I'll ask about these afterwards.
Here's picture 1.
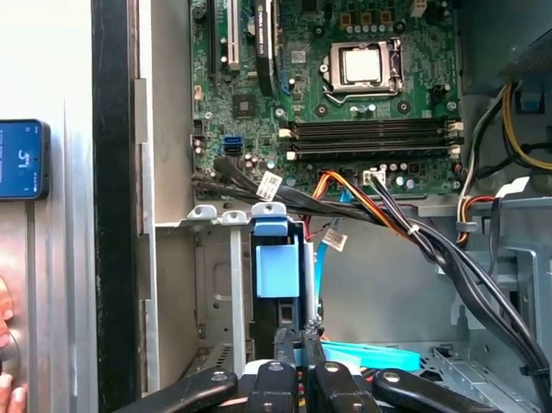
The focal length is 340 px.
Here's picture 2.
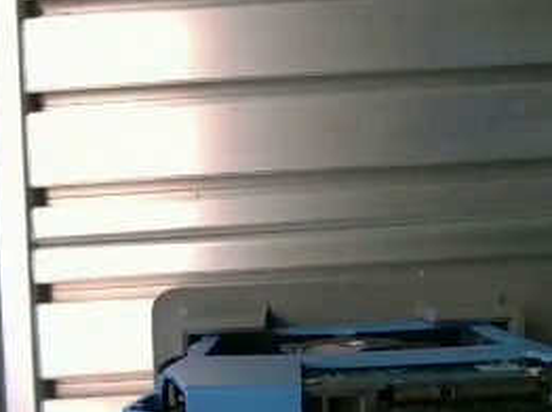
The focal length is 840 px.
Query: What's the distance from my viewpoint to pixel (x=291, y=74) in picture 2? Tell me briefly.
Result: Approximately 34.4 cm.
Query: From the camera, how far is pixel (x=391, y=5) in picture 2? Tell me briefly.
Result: It's 34.3 cm away.
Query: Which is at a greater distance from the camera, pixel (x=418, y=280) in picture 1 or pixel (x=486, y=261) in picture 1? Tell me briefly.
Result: Pixel (x=418, y=280) in picture 1 lies farther out.
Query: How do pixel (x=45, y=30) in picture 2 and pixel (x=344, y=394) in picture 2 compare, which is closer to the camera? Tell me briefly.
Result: Pixel (x=344, y=394) in picture 2.
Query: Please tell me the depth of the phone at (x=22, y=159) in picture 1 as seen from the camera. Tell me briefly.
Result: That's 32.8 cm.
